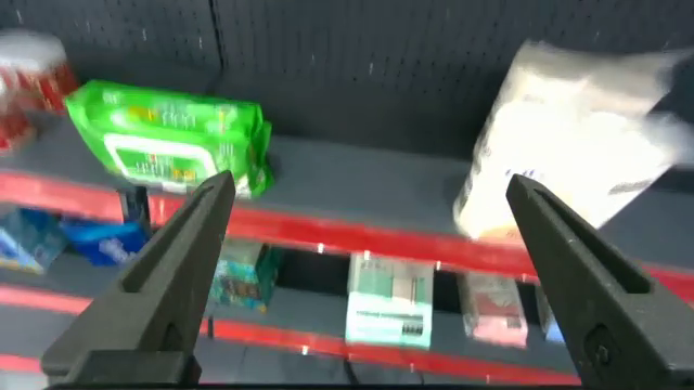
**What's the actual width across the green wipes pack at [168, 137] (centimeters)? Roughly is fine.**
11

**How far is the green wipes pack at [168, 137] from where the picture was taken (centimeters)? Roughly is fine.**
36

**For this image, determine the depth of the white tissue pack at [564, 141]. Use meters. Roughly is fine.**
0.31

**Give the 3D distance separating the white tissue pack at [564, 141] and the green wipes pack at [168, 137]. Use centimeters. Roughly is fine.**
37

